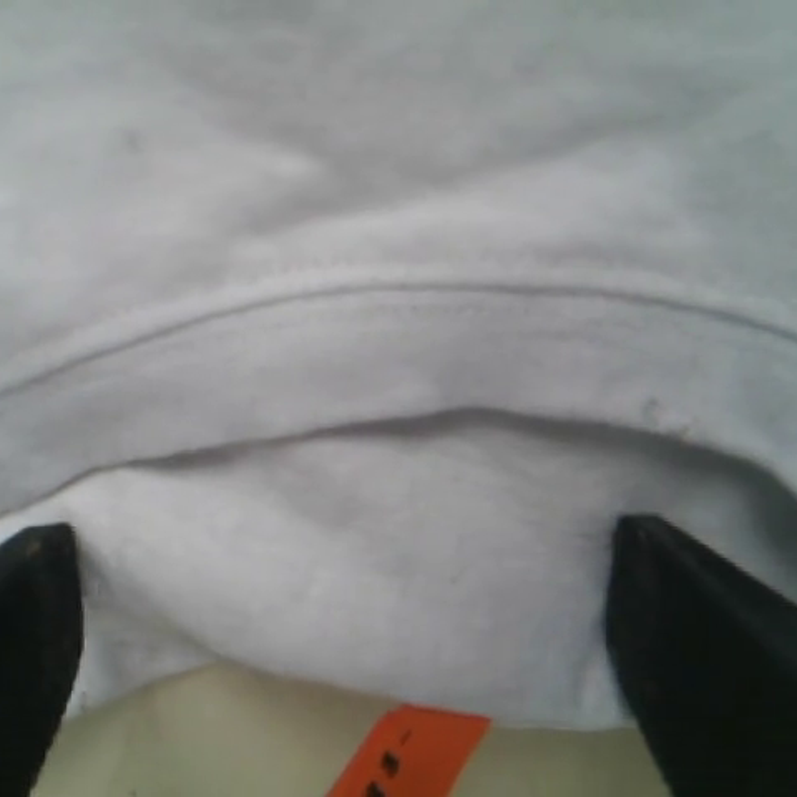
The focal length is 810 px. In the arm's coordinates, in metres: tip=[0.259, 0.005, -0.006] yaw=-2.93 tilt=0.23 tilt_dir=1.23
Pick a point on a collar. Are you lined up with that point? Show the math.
Collar: at (354, 349)
Going straight down, the gripper lands at: (345, 578)
Error right in the image ≈ -0.001 m
Error up in the image ≈ 0.035 m
Image right, in the arm's axes = (cos(yaw), sin(yaw)) = (cos(-2.93), sin(-2.93)) = (-0.978, -0.210)
Image up, in the arm's axes = (-sin(yaw), cos(yaw)) = (0.210, -0.978)
Move = error right × image right + error up × image up = -0.001 × (-0.978, -0.210) + 0.035 × (0.210, -0.978) = (0.008, -0.034) m
Goal = tip + move = (0.259, 0.005) + (0.008, -0.034) = (0.267, -0.029) m
Distance to move = √(0.008² + (-0.034)²) = 0.035 m
Lined up (within 0.02 m)? 0.035 ≥ 0.02, so no
